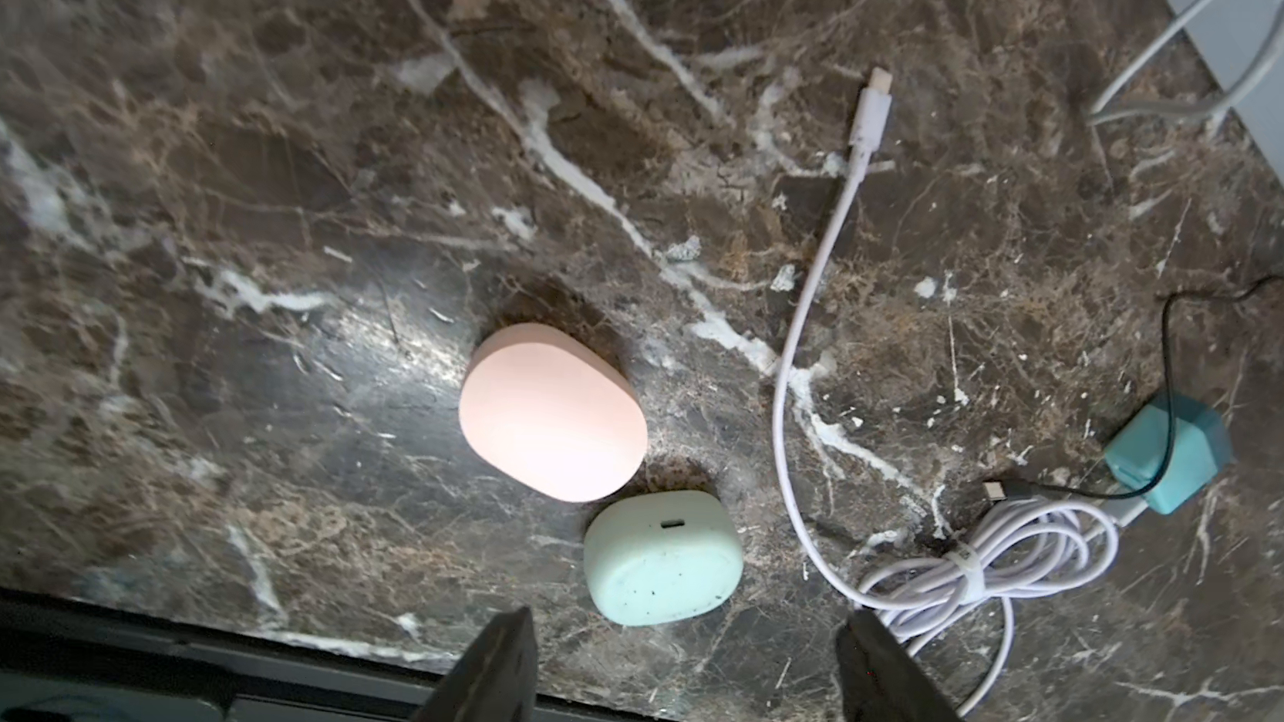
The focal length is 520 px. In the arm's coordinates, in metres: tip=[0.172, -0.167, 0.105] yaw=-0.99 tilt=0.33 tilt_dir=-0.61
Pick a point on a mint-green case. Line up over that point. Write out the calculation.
Mint-green case: pixel (662, 557)
Where the gripper would land: (609, 438)
Gap right in the picture ≈ 0.016 m
Gap up in the picture ≈ -0.045 m
Picture right, in the arm's axes = (cos(yaw), sin(yaw)) = (cos(-0.99), sin(-0.99)) = (0.549, -0.836)
Picture up, in the arm's axes = (-sin(yaw), cos(yaw)) = (0.836, 0.549)
Move = gap right × picture right + gap up × picture up = 0.016 × (0.549, -0.836) + (-0.045) × (0.836, 0.549) = (-0.029, -0.038) m
Goal = tip + move = (0.172, -0.167) + (-0.029, -0.038) = (0.143, -0.205) m
Distance to move = √((-0.029)² + (-0.038)²) = 0.048 m
Lined up before the move (within 0.02 m)? 0.048 ≥ 0.02, so no
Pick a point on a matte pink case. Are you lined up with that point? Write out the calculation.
Matte pink case: pixel (552, 413)
Where the gripper would land: (609, 438)
Gap right in the picture ≈ -0.016 m
Gap up in the picture ≈ 0.010 m
Picture right, in the arm's axes = (cos(yaw), sin(yaw)) = (cos(-0.99), sin(-0.99)) = (0.549, -0.836)
Picture up, in the arm's axes = (-sin(yaw), cos(yaw)) = (0.836, 0.549)
Move = gap right × picture right + gap up × picture up = -0.016 × (0.549, -0.836) + 0.010 × (0.836, 0.549) = (0.000, 0.019) m
Goal = tip + move = (0.172, -0.167) + (0.000, 0.019) = (0.172, -0.148) m
Distance to move = √(0.000² + 0.019²) = 0.019 m
Lined up (within 0.02 m)? 0.019 < 0.02, so yes
